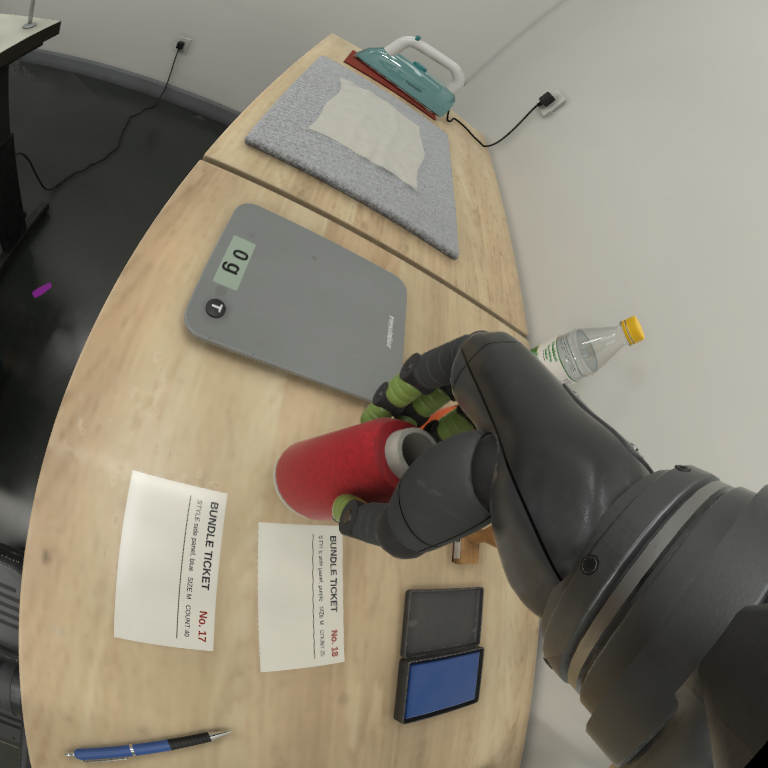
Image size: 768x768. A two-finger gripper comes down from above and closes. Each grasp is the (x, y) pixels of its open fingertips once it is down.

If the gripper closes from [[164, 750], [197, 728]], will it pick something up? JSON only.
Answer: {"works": false, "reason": "too_narrow"}

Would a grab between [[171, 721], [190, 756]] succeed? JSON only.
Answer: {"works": true}

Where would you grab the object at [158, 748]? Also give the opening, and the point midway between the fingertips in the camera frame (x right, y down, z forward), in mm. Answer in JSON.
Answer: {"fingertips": [[139, 730], [154, 759]], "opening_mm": 31, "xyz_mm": [-175, 267, 136]}

